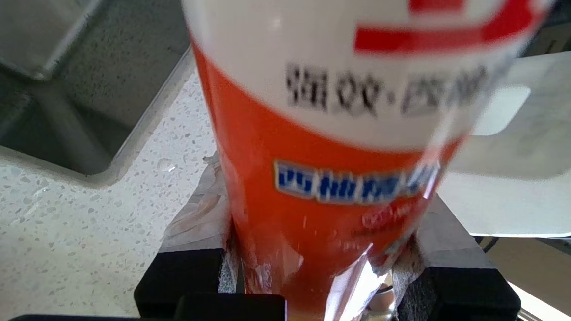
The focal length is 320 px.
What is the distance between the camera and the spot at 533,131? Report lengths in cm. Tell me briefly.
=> In camera coordinates, the spot at 533,131 has a depth of 22.8 centimeters.
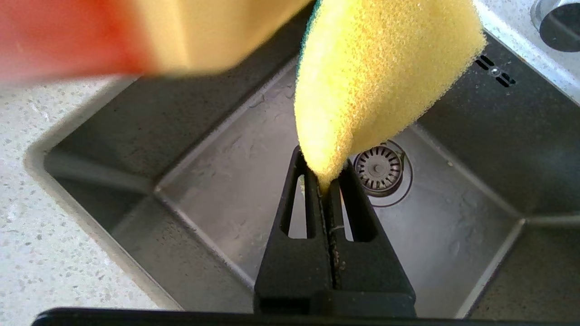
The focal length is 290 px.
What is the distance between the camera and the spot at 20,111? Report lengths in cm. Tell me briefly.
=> In camera coordinates, the spot at 20,111 has a depth of 23.9 centimeters.
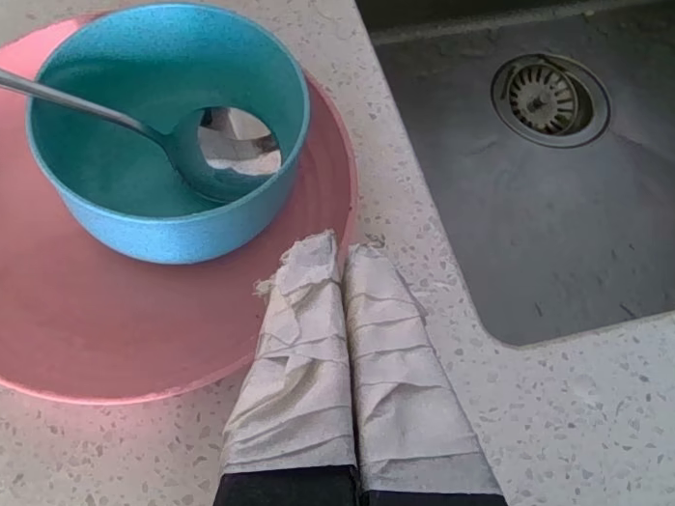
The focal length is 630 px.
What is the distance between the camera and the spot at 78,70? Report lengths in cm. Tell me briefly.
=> In camera coordinates, the spot at 78,70 has a depth of 27.3 centimeters.
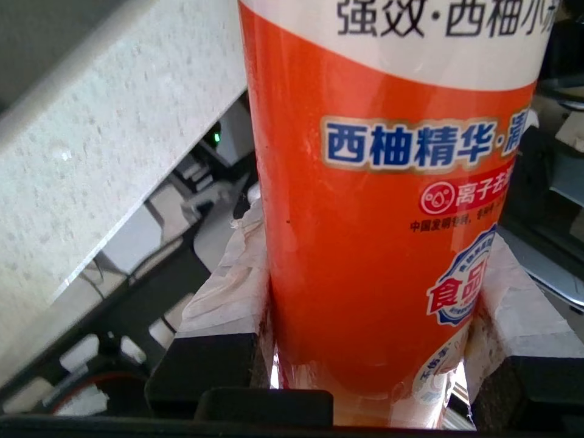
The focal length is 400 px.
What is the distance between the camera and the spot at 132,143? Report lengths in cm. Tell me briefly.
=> In camera coordinates, the spot at 132,143 has a depth of 30.4 centimeters.
